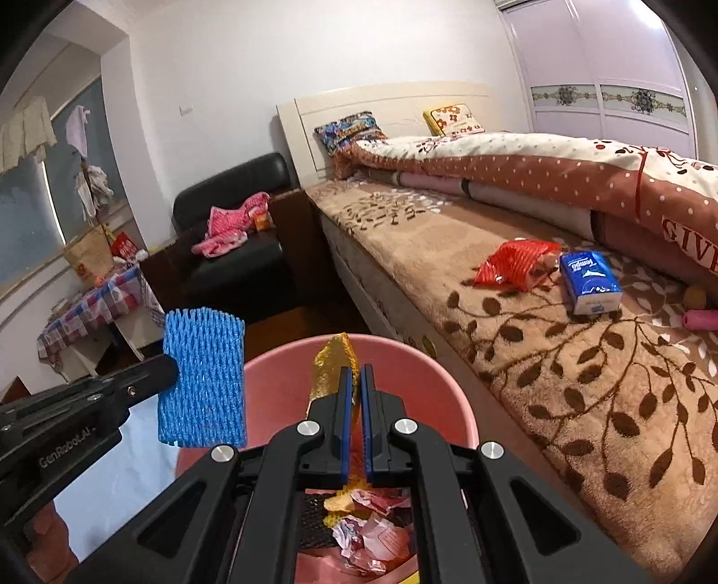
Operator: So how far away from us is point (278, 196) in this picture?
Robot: Depth: 112.7 cm.
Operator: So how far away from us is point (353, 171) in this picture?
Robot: Depth: 135.6 cm.
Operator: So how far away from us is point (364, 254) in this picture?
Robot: Depth: 63.7 cm.
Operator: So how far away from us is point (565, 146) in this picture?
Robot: Depth: 25.9 cm.
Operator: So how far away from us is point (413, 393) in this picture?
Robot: Depth: 22.1 cm.
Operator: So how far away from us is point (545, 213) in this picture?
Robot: Depth: 35.3 cm.
